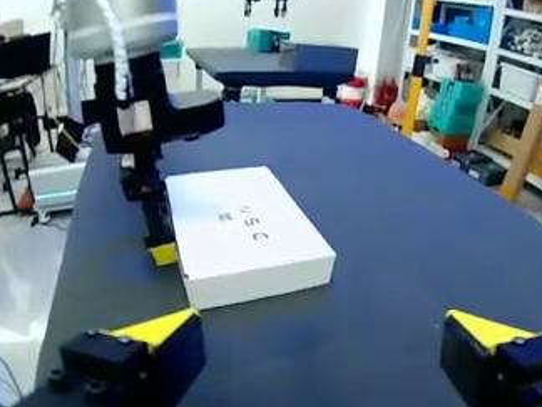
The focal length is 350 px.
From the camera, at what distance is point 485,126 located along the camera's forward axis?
8.553ft

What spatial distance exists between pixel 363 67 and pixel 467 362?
13.325 ft

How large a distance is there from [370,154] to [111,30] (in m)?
0.57

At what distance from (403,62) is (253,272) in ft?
12.35

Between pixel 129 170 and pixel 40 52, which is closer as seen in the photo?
pixel 129 170

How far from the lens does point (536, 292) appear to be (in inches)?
12.83

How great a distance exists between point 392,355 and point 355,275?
0.361ft

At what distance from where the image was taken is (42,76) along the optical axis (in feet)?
5.37

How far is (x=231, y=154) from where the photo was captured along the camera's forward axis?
2.082 feet

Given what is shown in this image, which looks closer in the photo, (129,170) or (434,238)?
(129,170)

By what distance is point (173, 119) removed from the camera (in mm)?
284

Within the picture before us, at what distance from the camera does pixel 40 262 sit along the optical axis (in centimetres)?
138.3

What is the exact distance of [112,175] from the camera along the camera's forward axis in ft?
1.77

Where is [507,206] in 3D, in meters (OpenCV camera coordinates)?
(0.414, 0.012, 0.516)

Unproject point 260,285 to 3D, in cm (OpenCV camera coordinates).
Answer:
(-1.1, 7.6, 32.1)

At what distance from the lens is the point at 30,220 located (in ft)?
5.42

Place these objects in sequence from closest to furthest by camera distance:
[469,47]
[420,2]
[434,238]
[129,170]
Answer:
[129,170]
[434,238]
[469,47]
[420,2]

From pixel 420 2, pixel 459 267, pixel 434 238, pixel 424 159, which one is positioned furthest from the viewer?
pixel 420 2

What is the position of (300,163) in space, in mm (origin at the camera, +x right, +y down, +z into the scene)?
(52, -71, 619)

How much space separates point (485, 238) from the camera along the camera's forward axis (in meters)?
0.43

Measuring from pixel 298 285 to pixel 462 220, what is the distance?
29.6 cm

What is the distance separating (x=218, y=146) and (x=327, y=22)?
10.495 ft

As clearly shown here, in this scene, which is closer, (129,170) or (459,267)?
(129,170)
